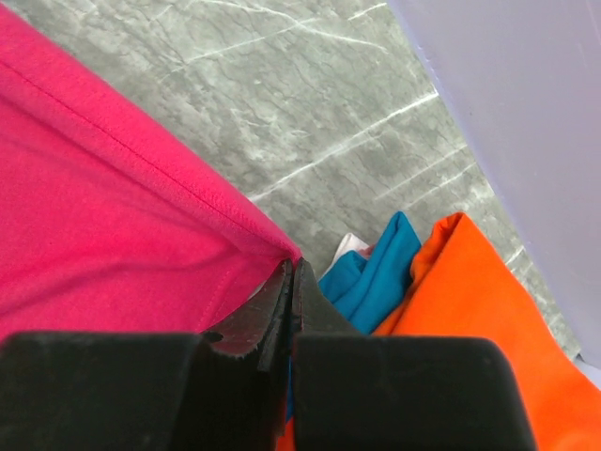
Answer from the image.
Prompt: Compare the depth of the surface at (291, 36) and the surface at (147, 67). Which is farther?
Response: The surface at (291, 36) is more distant.

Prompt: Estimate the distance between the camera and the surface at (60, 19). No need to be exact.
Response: That's 6 in.

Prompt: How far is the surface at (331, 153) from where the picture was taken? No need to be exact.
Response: Estimated at 9 in.

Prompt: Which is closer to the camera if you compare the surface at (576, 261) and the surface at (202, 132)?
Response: The surface at (202, 132), I think.

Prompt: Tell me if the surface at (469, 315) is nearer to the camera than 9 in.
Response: yes

